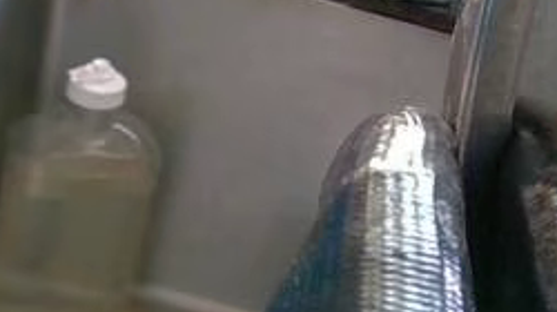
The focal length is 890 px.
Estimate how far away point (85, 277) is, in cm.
50.3
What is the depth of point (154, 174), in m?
0.496
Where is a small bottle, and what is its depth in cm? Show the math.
Location: (81, 166)
Opposite edges: (2, 193), (148, 212)
Size in the image = sqrt((148 - 2)^2 + (212 - 193)^2) = 147 px
Actual size: about 7.7 cm
Distance = focal length * actual size / size in the image = 890 * 7.7 / 147 = 46.6 cm
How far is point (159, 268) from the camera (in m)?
0.560
